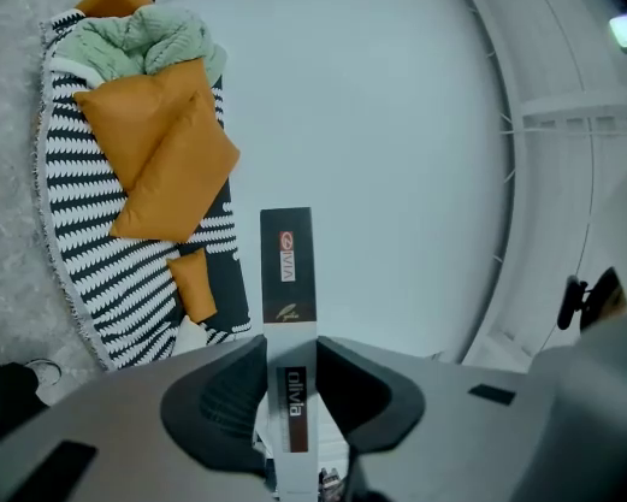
Range to the spot at pixel 361,287 in centimeters? Answer in JSON.
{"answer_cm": 111}

Range to the spot at pixel 360,133 in centimeters? Answer in JSON.
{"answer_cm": 84}

Range to the spot at pixel 184,324 in centimeters? Answer in JSON.
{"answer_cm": 68}

Range to the spot at pixel 374,332 in centimeters? Answer in JSON.
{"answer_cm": 125}

Range to the spot at pixel 456,313 in centimeters? Answer in JSON.
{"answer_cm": 137}

Range to the spot at pixel 157,163 in centimeters? Answer in JSON.
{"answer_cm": 39}

